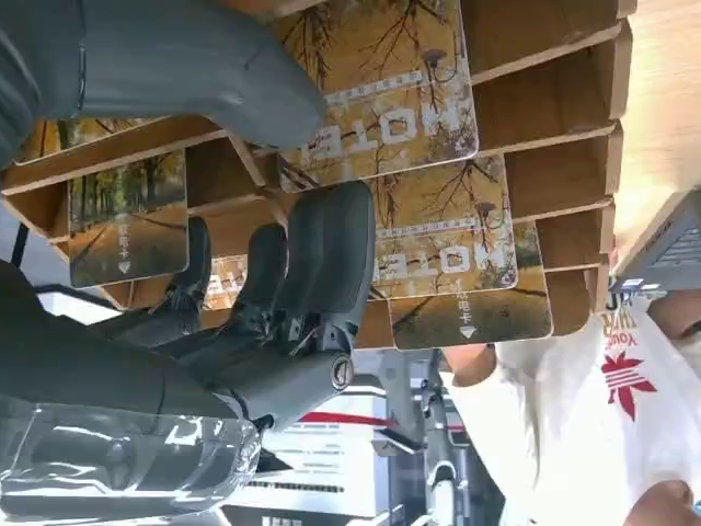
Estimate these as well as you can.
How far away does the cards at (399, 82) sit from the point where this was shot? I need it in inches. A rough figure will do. Around 5 in.
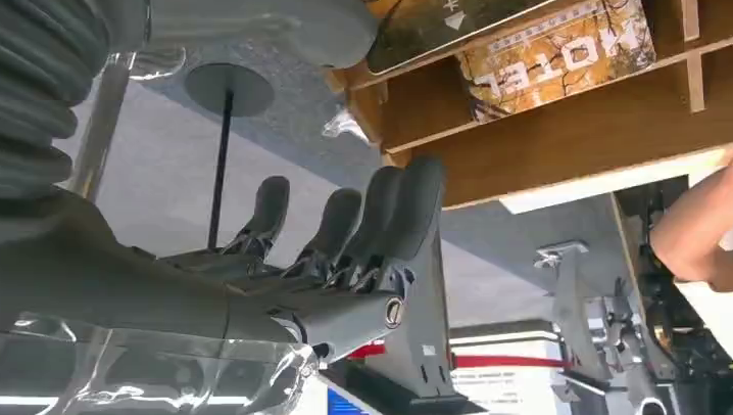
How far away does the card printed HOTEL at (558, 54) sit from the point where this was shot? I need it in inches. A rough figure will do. Around 5 in.
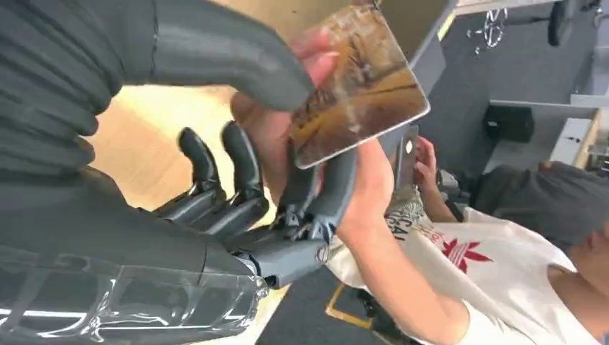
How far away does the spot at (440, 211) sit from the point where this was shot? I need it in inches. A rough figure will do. Around 34 in.
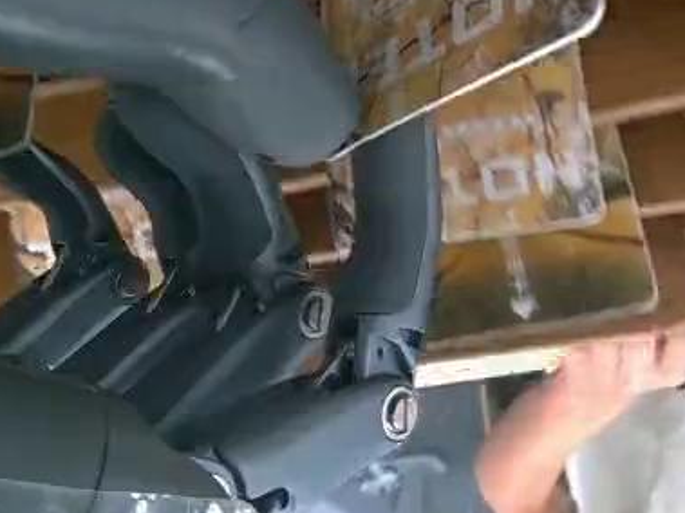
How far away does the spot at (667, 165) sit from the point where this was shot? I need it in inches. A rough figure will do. Around 7 in.
